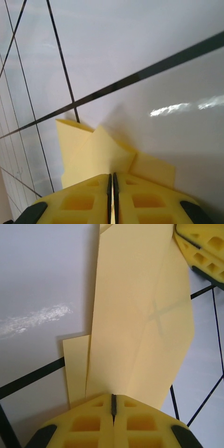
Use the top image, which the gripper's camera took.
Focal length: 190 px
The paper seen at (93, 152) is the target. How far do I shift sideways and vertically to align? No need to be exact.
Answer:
Left by 1 cm and up by 0 cm
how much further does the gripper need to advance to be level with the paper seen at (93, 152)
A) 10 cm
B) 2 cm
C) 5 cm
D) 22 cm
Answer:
B
